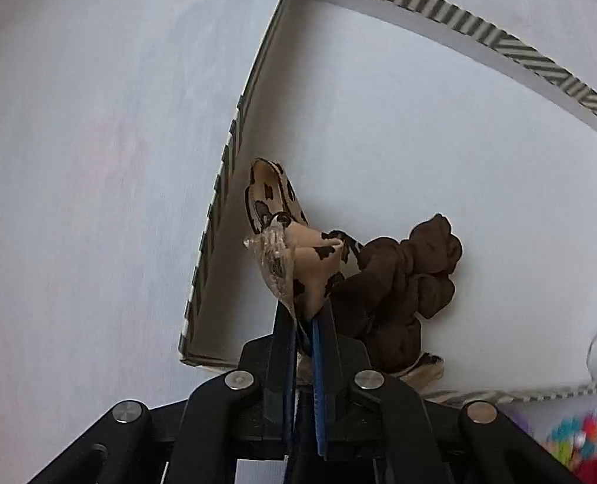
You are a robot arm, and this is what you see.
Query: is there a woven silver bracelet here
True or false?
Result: false
